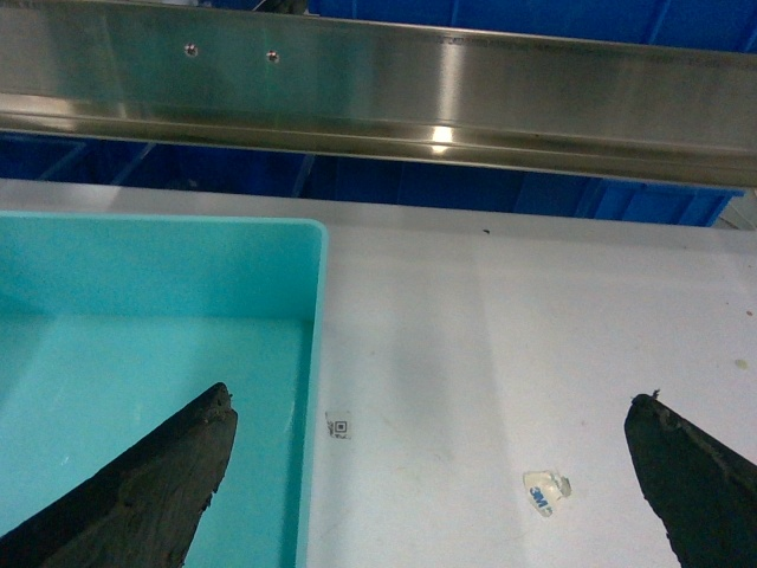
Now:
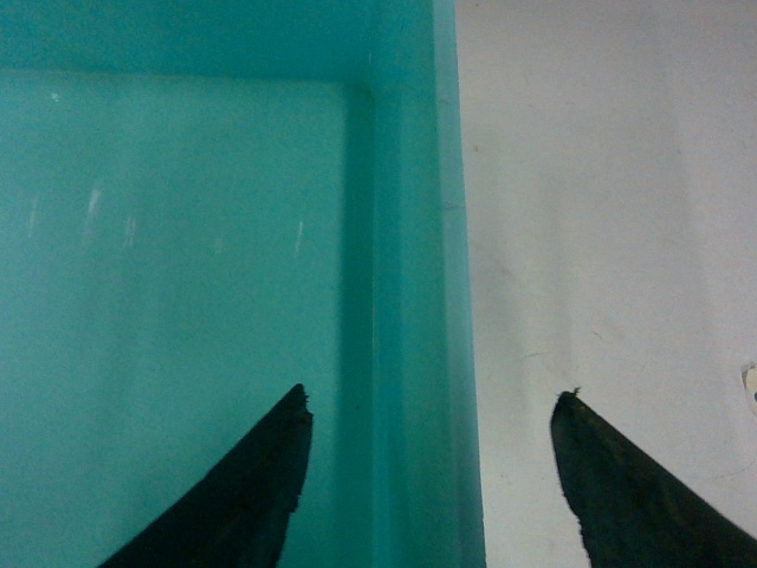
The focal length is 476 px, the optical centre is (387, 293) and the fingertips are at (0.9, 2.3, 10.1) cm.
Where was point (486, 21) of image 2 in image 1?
[382, 283]
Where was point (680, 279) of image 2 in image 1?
[488, 423]
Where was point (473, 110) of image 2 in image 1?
[373, 332]
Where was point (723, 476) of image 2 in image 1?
[509, 539]
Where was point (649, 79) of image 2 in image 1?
[473, 313]
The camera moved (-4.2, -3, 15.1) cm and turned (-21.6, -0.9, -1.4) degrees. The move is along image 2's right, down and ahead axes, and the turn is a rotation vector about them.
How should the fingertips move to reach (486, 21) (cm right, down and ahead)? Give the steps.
Match in image 1: (382, 283)
Lens distortion: small
Without the rotation = (382, 283) rotated by (21.6, 0.9, 1.4) degrees = (392, 93)
Disparity in x = 392 - 486 = -94 px
Pixels from centre = 392 - 387 = 5 px
Depth = (focal length * move right - pixels from centre * move ahead) / disparity = (476 * (-4.2) - 5 * 15.1) / (-94) = (-1999.2 - 75.5) / (-94) = -2074.7 / (-94) = 22.1 cm
Right of the camera = (x - centre x) * depth / focal length = (486 - 387) * 22.1 / 476 = 4.6 cm
Down from the camera = (y - centre y) * depth / focal length = (21 - 293) * 22.1 / 476 = -12.6 cm
Offset = (right, down, depth) - fingertips = (4.6, -12.6, 22.1) - (0.9, 2.3, 10.1) = (3.7, -14.9, 12.0) cm
Between the fingers? no
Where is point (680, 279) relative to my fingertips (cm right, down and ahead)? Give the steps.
Match in image 1: (488, 423)
Lens distortion: small
Without the rotation = (488, 423) rotated by (21.6, 0.9, 1.4) degrees = (492, 243)
Disparity in x = 492 - 680 = -188 px
Pixels from centre = 492 - 387 = 105 px
Depth = (focal length * move right - pixels from centre * move ahead) / disparity = (476 * (-4.2) - 105 * 15.1) / (-188) = (-1999.2 - 1585.5) / (-188) = -3584.7 / (-188) = 19.1 cm
Right of the camera = (x - centre x) * depth / focal length = (680 - 387) * 19.1 / 476 = 11.8 cm
Down from the camera = (y - centre y) * depth / focal length = (279 - 293) * 19.1 / 476 = -0.6 cm
Offset = (right, down, depth) - fingertips = (11.8, -0.6, 19.1) - (0.9, 2.3, 10.1) = (10.9, -2.9, 9.0) cm
Between the fingers? no
